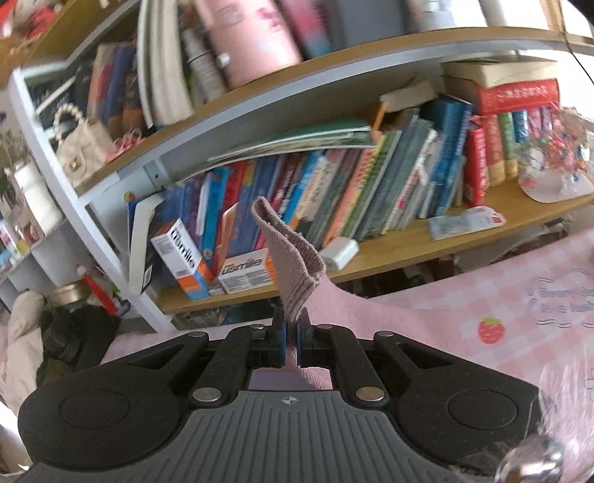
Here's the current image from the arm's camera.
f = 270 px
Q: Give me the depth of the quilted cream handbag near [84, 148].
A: Approximately 0.330 m
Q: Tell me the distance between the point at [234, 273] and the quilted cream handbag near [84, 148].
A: Approximately 0.329 m
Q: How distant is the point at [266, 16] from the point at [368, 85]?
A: Approximately 0.300 m
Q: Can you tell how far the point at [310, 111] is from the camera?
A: Approximately 0.509 m
